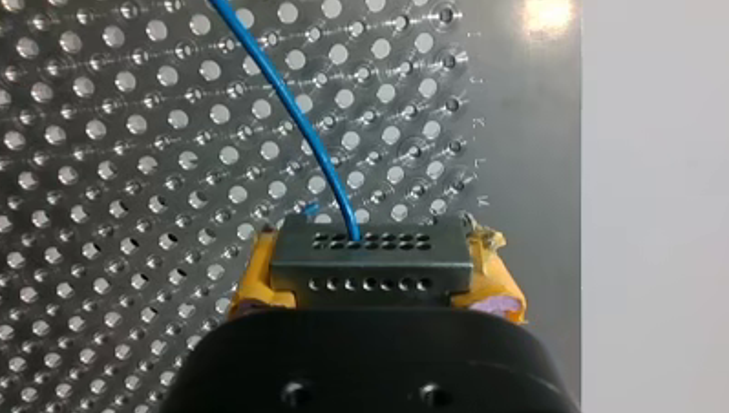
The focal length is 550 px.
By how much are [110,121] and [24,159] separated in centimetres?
4.8

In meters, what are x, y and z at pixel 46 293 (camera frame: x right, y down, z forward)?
(-0.172, 0.047, 0.300)

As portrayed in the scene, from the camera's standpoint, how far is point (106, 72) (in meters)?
0.266

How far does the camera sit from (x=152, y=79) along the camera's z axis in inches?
10.56

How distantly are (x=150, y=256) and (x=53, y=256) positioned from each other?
0.050 m

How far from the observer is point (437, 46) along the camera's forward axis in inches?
11.19

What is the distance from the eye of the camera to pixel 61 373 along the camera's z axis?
1.036 ft

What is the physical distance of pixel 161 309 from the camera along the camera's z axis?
31.0 centimetres

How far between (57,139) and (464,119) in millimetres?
206

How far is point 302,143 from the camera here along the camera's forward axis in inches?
11.13

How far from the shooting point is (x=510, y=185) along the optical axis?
0.307 m

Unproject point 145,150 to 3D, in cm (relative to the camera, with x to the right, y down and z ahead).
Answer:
(-10.9, -2.8, 27.9)

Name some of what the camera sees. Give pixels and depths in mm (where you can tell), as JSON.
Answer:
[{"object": "perforated table", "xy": [94, 176], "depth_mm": 281}, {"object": "blue cable", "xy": [289, 97]}, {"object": "grey connector", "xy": [368, 251]}]

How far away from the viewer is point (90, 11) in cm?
25.8

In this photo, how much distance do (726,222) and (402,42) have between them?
230 mm
